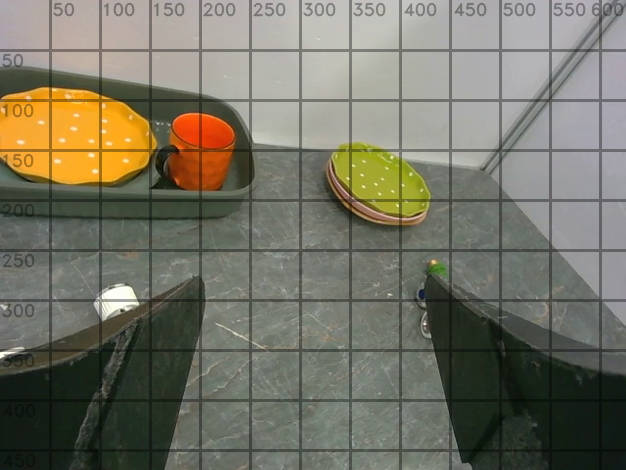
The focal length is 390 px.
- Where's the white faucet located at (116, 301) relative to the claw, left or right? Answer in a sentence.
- To line up with the white faucet located at (116, 301), the gripper must shift left.
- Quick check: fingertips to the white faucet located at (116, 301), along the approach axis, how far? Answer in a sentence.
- Only counting the approach direction, the white faucet located at (116, 301) is forward of the fingertip plane by 0.109 metres.
